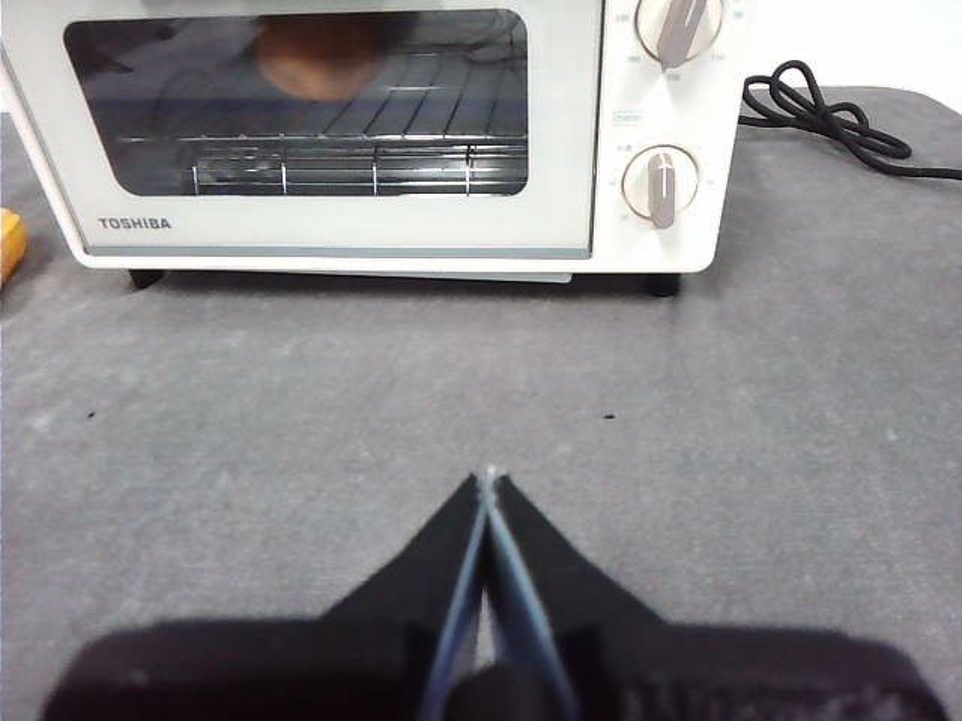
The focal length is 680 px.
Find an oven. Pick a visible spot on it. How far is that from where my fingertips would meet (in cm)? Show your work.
Where the fingertips would meet: at (498, 520), depth ≈ 12.3 cm
Oven: at (579, 135), depth ≈ 32.9 cm
Forward = object depth - fingertip depth = 32.9 - 12.3 = 20.6 cm
Right of the fingertips ≈ 4.1 cm
Down from the fingertips ≈ -13.7 cm
Distance = √(forward² + right² + down²) = √(20.6² + 4.1² + (-13.7)²) = 25.1 cm
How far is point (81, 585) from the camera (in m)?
0.248
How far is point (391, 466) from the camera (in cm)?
29.3
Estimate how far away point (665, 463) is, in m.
0.289
